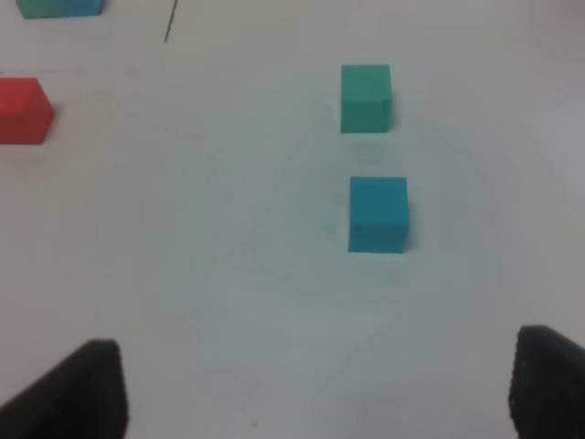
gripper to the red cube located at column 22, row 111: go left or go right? left
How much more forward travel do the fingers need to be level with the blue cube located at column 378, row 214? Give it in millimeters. 249 mm
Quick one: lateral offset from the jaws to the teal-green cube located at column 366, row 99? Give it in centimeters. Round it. right by 7 cm
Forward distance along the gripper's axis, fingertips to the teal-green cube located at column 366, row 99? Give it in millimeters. 346 mm
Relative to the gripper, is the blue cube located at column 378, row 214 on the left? no
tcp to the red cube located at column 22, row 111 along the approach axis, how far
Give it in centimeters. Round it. 36 cm
